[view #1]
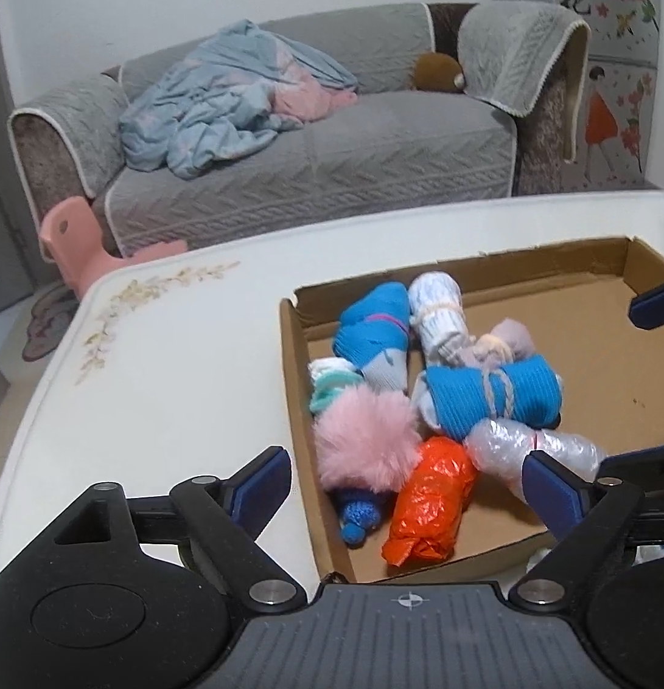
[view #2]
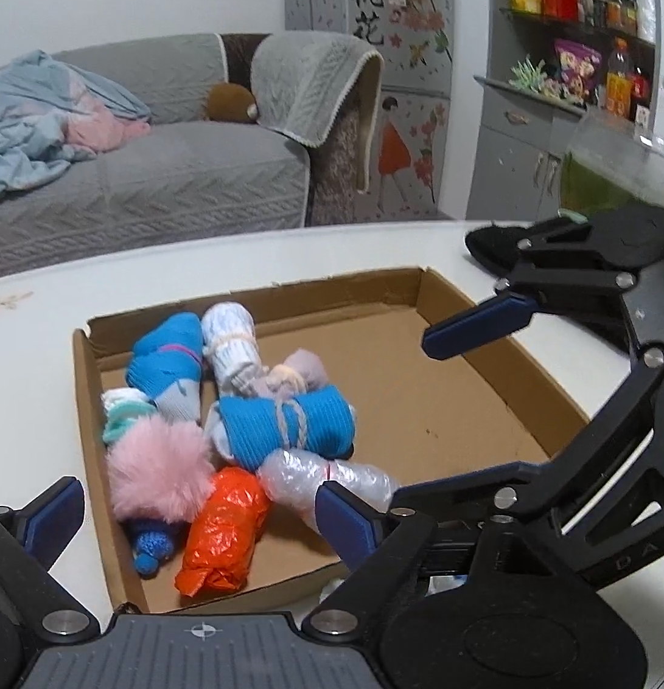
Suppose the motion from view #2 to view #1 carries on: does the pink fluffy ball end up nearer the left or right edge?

Right.

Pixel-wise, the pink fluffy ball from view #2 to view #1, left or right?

Right.

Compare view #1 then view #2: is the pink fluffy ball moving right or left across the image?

Left.

